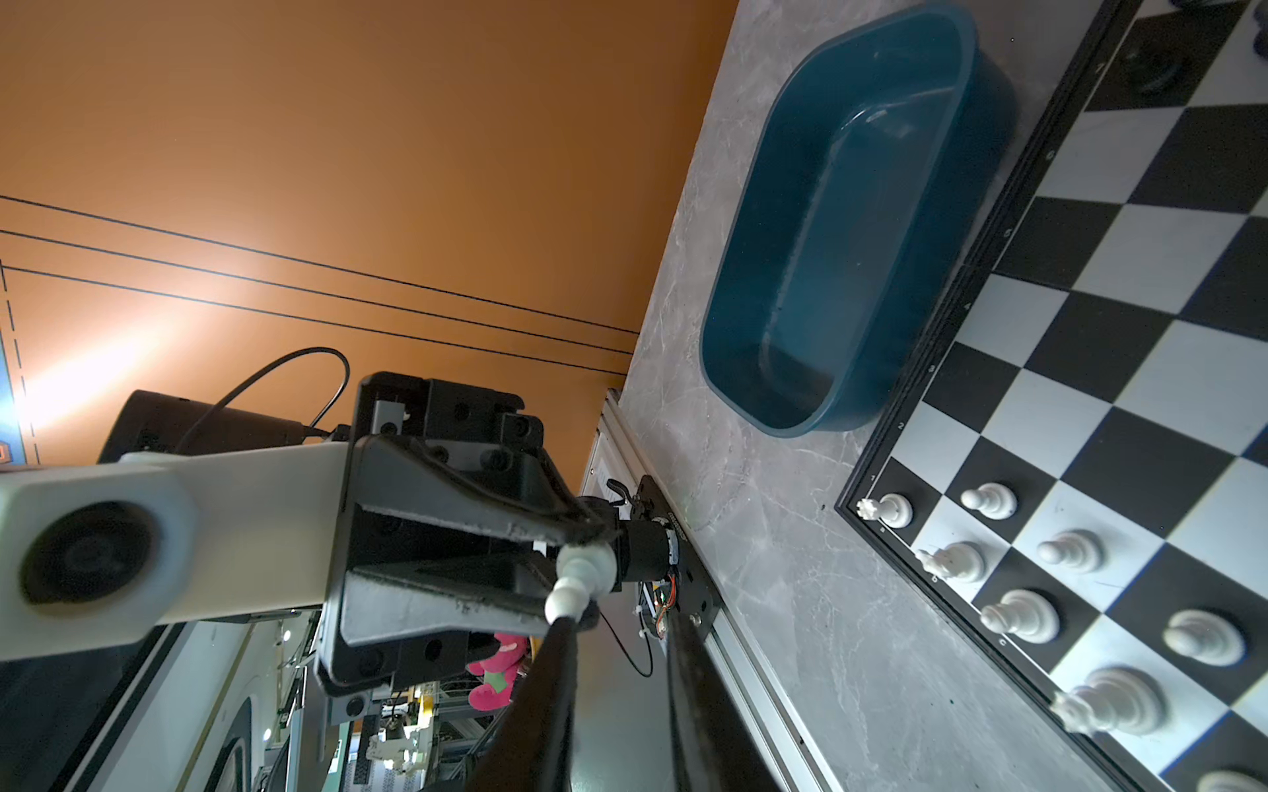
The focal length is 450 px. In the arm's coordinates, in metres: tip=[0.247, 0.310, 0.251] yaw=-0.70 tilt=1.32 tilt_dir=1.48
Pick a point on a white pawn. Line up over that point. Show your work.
White pawn: at (580, 569)
Spot straight below the gripper: (1116, 620)
Error right in the image ~ -0.010 m
Error up in the image ~ 0.014 m
Image right, in the arm's axes = (cos(yaw), sin(yaw)) = (cos(-0.70), sin(-0.70)) = (0.765, -0.644)
Image up, in the arm's axes = (-sin(yaw), cos(yaw)) = (0.644, 0.765)
Move = error right * image right + error up * image up = -0.010 * (0.765, -0.644) + 0.014 * (0.644, 0.765) = (0.001, 0.017) m
Goal = tip + move = (0.247, 0.310) + (0.001, 0.017) = (0.248, 0.327) m
Length of the move = sqrt(0.001**2 + 0.017**2) = 0.017 m
Already lined up (within 0.02 m)? 0.017 < 0.02, so yes
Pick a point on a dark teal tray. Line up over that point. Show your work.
Dark teal tray: at (857, 226)
Spot straight below the gripper: (1116, 620)
Error right in the image ~ -0.059 m
Error up in the image ~ 0.250 m
Image right, in the arm's axes = (cos(yaw), sin(yaw)) = (cos(-0.70), sin(-0.70)) = (0.765, -0.644)
Image up, in the arm's axes = (-sin(yaw), cos(yaw)) = (0.644, 0.765)
Move = error right * image right + error up * image up = -0.059 * (0.765, -0.644) + 0.250 * (0.644, 0.765) = (0.116, 0.229) m
Goal = tip + move = (0.247, 0.310) + (0.116, 0.229) = (0.363, 0.539) m
Length of the move = sqrt(0.116**2 + 0.229**2) = 0.257 m
Already lined up (within 0.02 m)? 0.257 >= 0.02, so no
